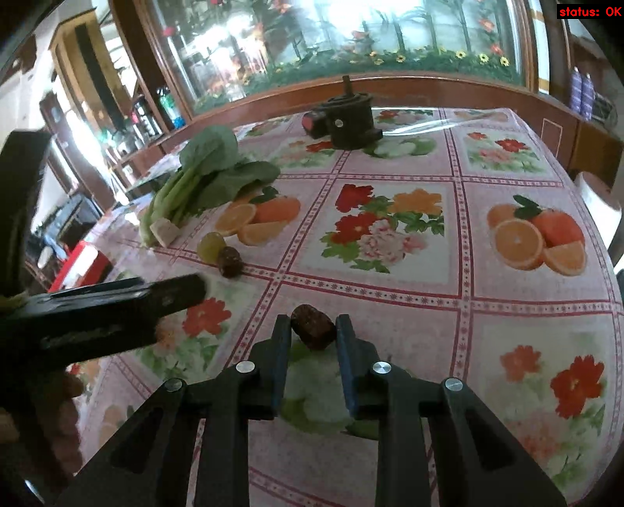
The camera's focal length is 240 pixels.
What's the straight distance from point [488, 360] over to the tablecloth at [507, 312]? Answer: 0.030 meters
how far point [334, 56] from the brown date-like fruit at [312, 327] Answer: 1.130 meters
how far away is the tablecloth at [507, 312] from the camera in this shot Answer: 0.095 meters
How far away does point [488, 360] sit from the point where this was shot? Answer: 0.086 meters
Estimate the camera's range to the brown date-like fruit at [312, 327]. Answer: 0.119 meters
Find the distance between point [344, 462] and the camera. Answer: 0.081 meters
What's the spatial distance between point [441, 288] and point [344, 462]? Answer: 0.106 meters
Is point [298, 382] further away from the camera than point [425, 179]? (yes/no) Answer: no
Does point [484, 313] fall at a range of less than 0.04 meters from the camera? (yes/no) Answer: no
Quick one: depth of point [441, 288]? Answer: 0.123 meters
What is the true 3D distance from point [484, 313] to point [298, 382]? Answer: 0.107 meters
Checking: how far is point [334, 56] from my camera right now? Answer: 0.764 meters
